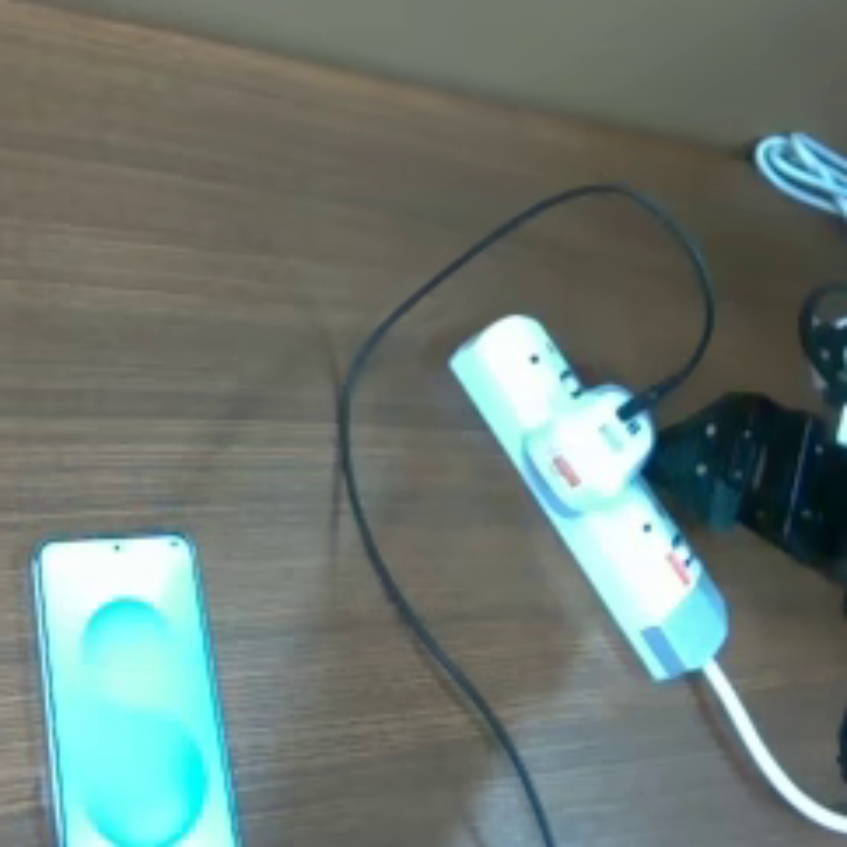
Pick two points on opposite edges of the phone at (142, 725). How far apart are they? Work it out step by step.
Real size ~ 6.9 cm
Opposite edges: (50, 738), (220, 716)
Apparent size = sqrt((220 - 50)**2 + (738 - 716)**2) = 171 px
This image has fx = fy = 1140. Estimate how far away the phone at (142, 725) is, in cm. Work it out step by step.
Distance = focal length * real size / apparent size = 1140 * 6.9 / 171 = 46.0 cm
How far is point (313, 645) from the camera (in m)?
0.50
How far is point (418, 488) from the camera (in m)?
0.58
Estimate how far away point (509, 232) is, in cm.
70.6
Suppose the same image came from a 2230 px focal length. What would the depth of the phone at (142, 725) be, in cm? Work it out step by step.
Distance = focal length * real size / apparent size = 2230 * 6.9 / 171 = 90.0 cm
